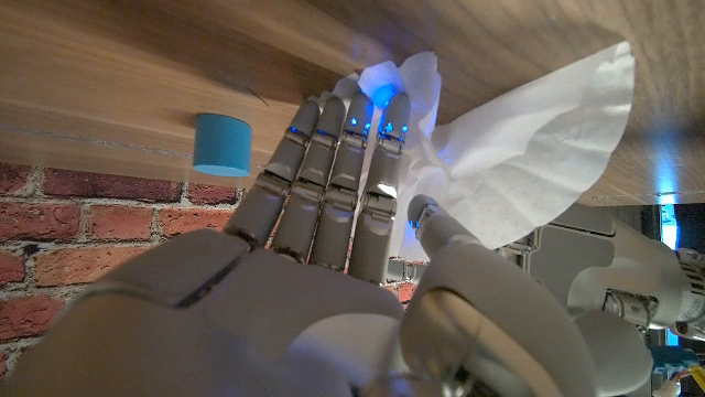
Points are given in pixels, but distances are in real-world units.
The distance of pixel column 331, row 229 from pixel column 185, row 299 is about 2.4 inches.
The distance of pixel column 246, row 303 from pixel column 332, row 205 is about 2.4 inches.
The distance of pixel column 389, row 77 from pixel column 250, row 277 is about 4.1 inches.
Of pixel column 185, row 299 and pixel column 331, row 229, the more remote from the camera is pixel column 331, row 229.
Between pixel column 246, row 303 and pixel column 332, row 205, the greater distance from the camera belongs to pixel column 332, row 205.
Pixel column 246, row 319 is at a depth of 2.3 inches.
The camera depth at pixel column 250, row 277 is 2.6 inches.
